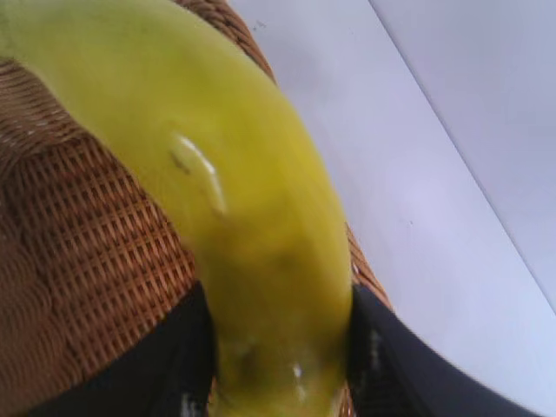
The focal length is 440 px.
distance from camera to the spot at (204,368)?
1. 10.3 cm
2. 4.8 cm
1.

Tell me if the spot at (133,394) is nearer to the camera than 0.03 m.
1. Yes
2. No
2.

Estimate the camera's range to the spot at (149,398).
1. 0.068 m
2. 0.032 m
1.

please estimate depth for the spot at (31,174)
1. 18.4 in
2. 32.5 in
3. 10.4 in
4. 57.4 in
3.

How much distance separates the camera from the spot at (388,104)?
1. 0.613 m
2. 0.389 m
2.

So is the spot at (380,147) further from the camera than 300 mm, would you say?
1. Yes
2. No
1.

